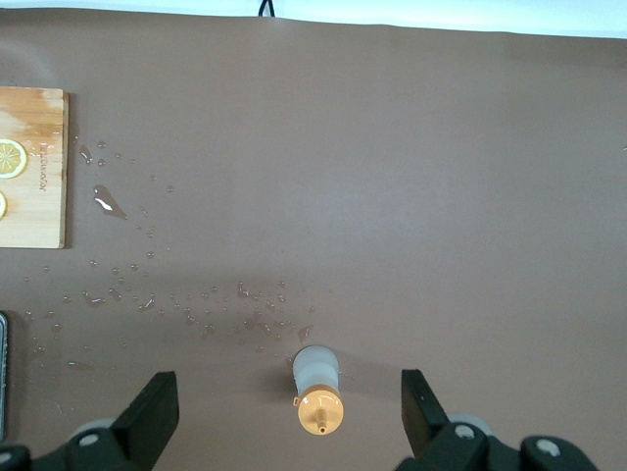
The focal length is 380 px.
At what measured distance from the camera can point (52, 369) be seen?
578mm

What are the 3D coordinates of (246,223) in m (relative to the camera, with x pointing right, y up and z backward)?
(-0.108, 0.022, -0.591)

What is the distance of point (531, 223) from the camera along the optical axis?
0.611 metres

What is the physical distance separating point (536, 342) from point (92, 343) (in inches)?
27.74

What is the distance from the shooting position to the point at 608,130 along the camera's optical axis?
61.7 centimetres

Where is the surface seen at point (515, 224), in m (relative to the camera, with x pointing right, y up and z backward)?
(0.324, 0.021, -0.610)

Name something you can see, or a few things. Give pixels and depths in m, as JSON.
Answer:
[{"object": "sauce", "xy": [317, 388], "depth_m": 0.450}]

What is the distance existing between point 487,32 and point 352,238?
400 millimetres

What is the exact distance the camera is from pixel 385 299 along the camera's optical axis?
601mm

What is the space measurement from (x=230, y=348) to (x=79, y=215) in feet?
1.019

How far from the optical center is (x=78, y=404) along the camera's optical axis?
58.0 centimetres

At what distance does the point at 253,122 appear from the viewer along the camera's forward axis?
59.2cm

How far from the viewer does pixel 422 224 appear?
0.604 metres

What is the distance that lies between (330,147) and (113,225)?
0.358 m

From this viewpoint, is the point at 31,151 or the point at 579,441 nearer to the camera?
the point at 31,151

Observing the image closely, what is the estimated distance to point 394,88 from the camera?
602 millimetres
